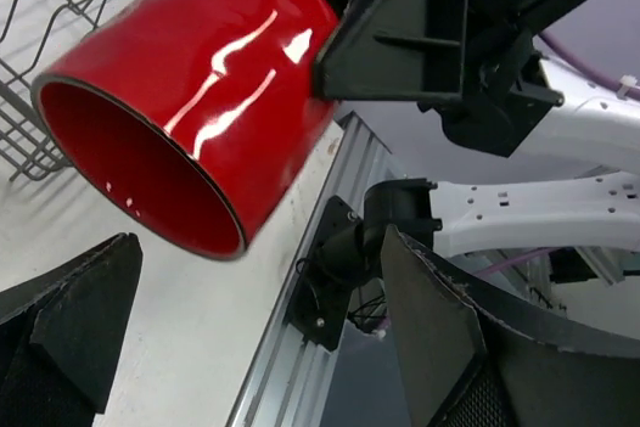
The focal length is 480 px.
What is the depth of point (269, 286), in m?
0.504
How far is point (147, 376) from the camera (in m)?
0.375
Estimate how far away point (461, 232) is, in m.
0.448
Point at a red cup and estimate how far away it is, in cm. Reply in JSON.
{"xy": [181, 107], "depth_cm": 13.7}
